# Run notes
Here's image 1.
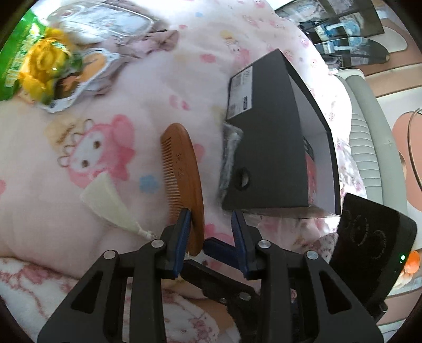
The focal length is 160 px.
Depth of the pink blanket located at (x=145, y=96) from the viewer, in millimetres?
150
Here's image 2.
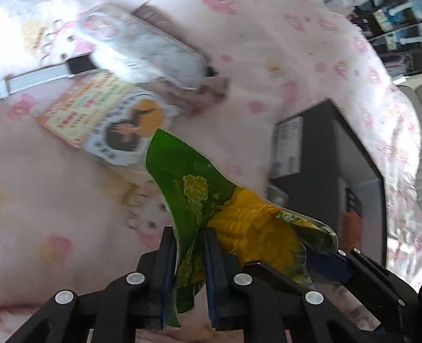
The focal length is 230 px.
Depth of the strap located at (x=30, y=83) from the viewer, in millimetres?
158
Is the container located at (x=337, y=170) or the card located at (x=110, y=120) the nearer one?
card
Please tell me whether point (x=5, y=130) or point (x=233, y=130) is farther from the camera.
point (x=233, y=130)
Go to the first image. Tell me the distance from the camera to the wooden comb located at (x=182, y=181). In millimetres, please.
130
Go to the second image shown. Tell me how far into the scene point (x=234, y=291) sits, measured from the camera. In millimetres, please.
73
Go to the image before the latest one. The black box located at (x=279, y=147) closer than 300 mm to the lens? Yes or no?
Yes.
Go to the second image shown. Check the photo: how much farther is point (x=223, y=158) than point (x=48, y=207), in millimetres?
126
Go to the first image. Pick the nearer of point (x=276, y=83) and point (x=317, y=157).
point (x=276, y=83)
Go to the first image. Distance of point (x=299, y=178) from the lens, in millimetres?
131
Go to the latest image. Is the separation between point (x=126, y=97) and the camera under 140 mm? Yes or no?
No.
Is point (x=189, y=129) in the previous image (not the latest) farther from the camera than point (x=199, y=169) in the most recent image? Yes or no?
Yes.
